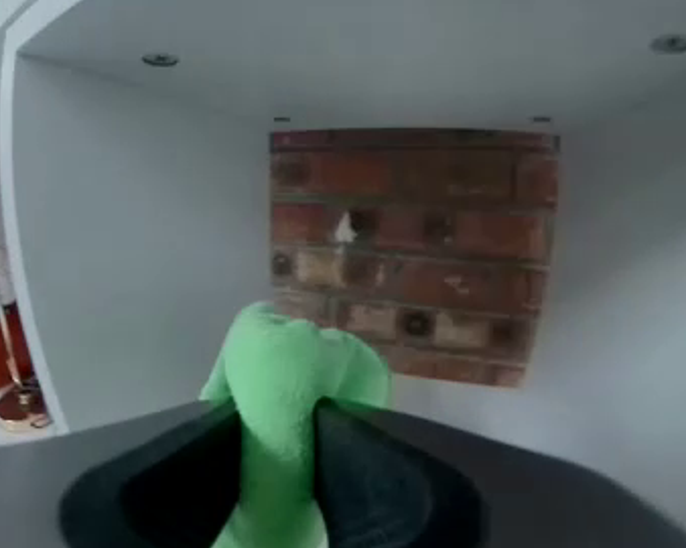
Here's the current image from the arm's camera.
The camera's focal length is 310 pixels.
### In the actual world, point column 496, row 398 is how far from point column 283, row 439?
About 9.8 inches

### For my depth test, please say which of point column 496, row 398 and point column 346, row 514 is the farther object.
Point column 496, row 398

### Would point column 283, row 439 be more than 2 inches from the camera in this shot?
Yes

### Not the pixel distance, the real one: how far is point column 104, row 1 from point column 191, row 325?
About 7.1 inches

